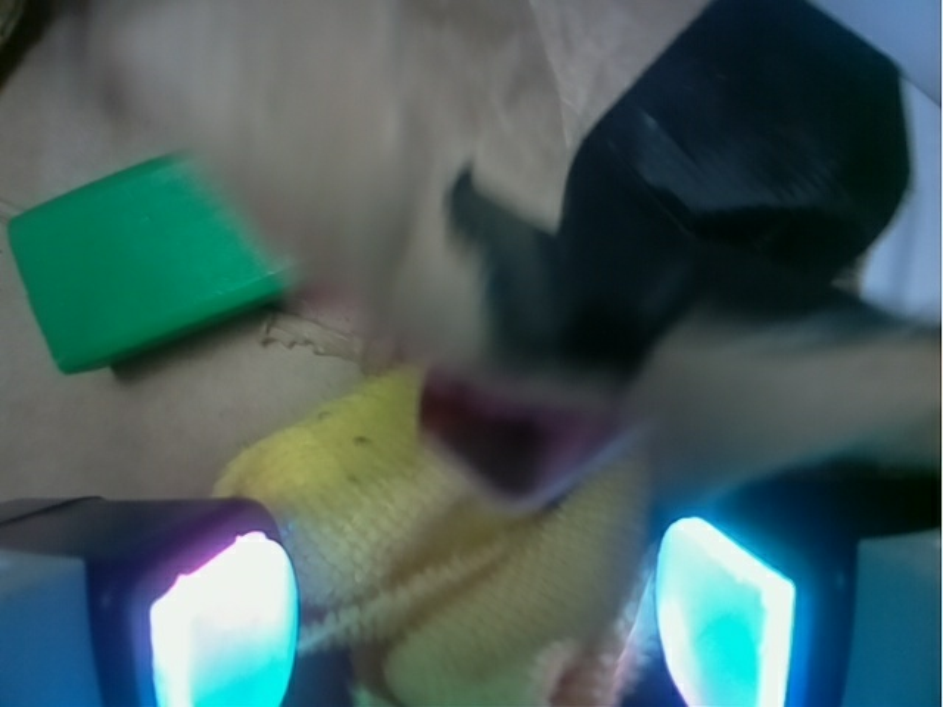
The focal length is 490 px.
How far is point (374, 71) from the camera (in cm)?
9.6
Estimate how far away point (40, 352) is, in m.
0.091
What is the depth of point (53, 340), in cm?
7.8
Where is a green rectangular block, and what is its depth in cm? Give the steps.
Location: (136, 261)
Endpoints: (29, 302), (240, 219)
Apparent size = √((240 - 29)² + (302 - 219)²) = 227 px
Real size ≈ 3.9 cm
Distance from the camera = focal length · real size / apparent size = 490 · 3.9 / 227 = 8.4 cm
